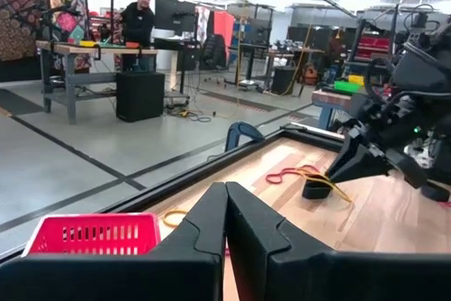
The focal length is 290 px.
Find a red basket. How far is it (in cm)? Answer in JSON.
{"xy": [120, 233], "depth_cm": 29.5}
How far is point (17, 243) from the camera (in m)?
1.527
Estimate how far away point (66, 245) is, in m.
0.285
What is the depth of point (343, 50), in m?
4.851
